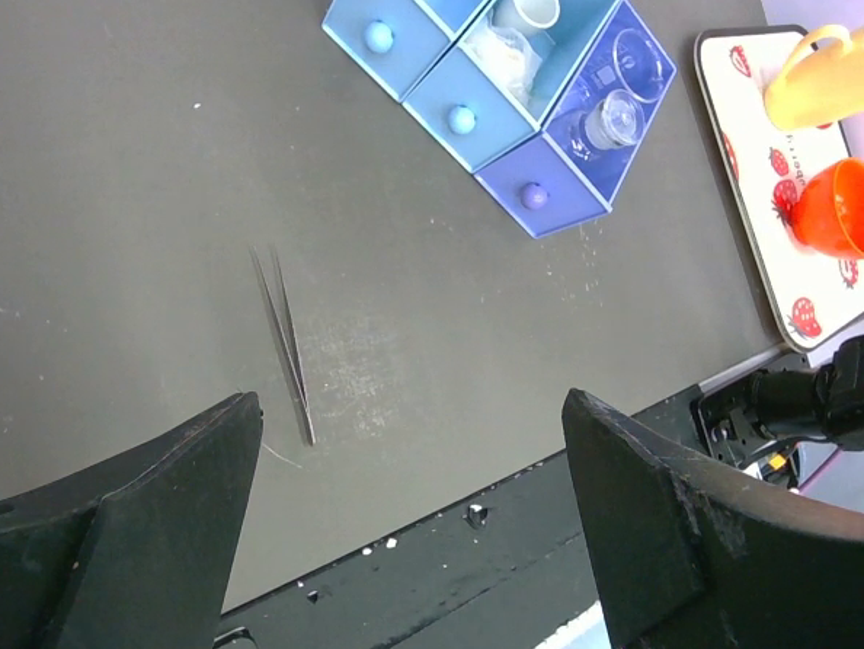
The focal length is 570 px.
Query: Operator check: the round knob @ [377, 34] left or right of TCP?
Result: Going by the photo, left.
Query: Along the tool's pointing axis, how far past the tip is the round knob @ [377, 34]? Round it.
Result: Roughly 29 centimeters ahead of the tips.
